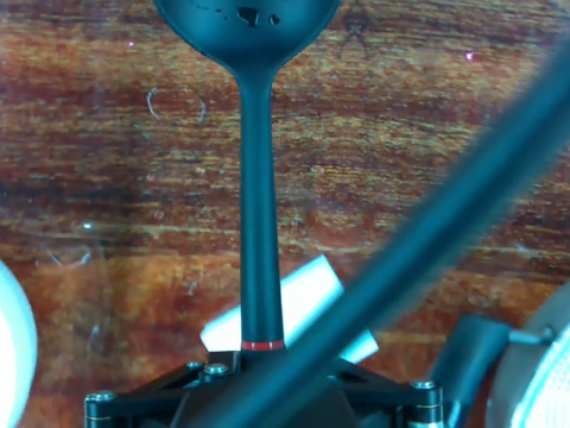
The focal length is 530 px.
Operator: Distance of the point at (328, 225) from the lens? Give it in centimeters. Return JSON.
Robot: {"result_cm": 38.4}
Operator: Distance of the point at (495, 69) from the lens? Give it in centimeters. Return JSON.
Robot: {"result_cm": 37.5}
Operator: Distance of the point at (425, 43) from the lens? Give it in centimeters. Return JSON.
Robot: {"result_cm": 37.3}
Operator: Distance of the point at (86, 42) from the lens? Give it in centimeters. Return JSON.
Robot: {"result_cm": 37.1}
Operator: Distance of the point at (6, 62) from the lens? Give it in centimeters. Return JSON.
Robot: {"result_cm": 37.2}
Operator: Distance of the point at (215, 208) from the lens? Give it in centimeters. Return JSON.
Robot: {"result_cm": 38.3}
